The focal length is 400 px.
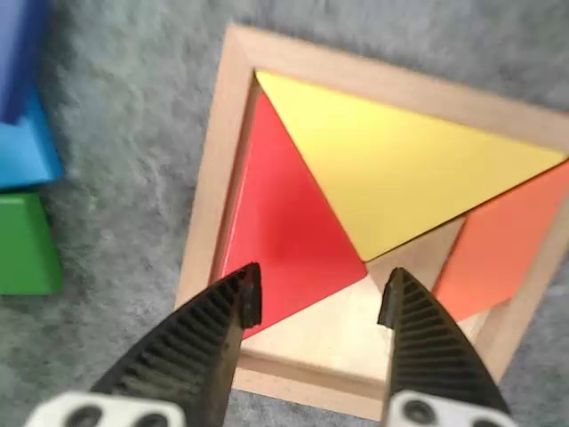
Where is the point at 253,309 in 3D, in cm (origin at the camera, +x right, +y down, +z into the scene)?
(-1.1, 2.8, 11.7)

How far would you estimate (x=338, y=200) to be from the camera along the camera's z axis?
0.443ft

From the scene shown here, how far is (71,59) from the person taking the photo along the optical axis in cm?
13.2

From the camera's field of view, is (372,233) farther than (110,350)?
No

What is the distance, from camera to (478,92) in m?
0.12

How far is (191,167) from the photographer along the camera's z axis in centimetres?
14.2

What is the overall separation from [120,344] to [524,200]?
0.521 feet

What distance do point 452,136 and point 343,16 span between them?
0.166 feet

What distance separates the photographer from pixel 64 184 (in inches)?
5.74

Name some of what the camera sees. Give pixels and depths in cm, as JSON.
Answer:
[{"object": "red triangle", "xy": [284, 231], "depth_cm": 14.1}, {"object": "yellow triangle", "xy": [391, 169], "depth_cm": 13.1}, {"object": "square wooden tray", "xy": [218, 178], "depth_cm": 13.5}]

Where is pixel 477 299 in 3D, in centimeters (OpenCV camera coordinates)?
(6.3, 2.9, 13.7)

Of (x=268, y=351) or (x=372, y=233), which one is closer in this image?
(x=372, y=233)

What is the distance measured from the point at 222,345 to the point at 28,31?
4.36 inches

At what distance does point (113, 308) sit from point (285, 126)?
100 millimetres

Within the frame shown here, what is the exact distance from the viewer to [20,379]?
6.74 inches

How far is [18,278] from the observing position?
0.15m

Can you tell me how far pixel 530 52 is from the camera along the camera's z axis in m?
0.13

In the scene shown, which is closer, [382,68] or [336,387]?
[382,68]
